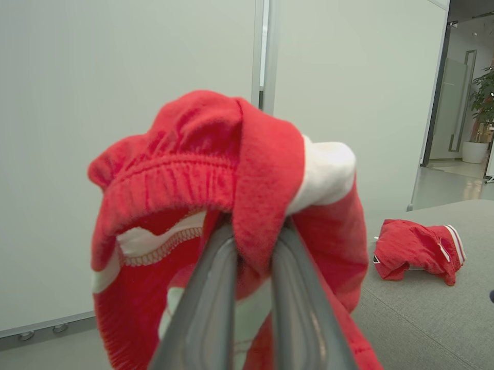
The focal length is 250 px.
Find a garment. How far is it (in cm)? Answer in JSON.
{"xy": [413, 245], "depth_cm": 47.1}
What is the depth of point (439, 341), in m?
0.377
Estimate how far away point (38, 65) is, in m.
0.541
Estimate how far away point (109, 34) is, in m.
0.591
